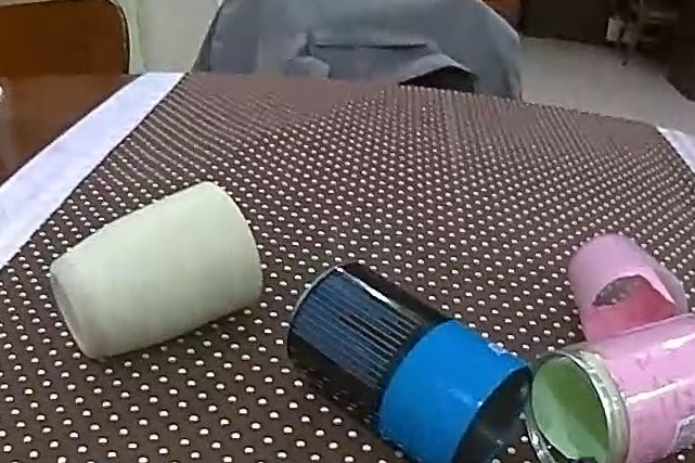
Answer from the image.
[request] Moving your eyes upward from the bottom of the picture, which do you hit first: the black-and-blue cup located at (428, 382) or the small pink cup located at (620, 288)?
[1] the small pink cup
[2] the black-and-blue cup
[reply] [2]
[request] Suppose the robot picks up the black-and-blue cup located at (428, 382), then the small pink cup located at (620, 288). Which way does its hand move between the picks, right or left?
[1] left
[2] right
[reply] [2]
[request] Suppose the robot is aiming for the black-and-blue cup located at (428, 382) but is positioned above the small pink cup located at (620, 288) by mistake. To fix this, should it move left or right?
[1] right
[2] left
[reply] [2]
